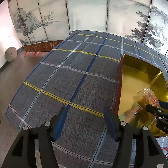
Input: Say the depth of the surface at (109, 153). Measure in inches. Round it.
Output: It's about 5 in away.
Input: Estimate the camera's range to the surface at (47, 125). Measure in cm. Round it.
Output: Depth: 7 cm.
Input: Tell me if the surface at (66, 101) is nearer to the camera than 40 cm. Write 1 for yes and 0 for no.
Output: 1
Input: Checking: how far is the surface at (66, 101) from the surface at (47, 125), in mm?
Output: My estimate is 125 mm.
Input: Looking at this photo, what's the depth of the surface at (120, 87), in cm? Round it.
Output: It's roughly 16 cm from the lens.
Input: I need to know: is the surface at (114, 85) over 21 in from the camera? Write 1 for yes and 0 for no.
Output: 0
